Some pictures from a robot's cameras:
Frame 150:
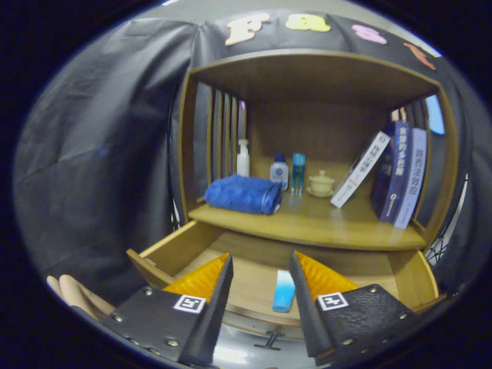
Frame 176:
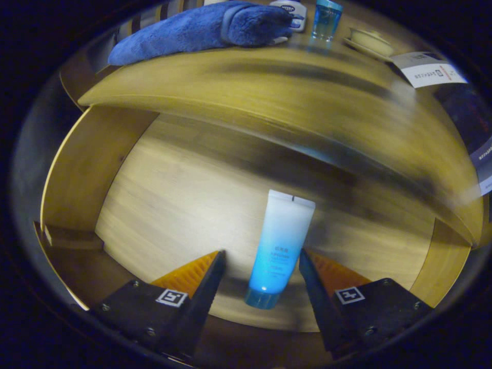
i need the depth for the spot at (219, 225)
About 159 mm
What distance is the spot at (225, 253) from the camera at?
About 152 mm
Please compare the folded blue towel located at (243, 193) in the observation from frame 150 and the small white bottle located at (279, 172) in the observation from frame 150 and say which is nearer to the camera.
The folded blue towel
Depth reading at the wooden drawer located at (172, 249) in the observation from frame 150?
About 295 mm
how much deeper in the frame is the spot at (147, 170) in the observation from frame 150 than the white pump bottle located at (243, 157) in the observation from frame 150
About 108 mm
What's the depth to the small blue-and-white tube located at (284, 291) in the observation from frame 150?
About 232 mm
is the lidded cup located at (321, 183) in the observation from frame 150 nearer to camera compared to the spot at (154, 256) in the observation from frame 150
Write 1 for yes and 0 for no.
0
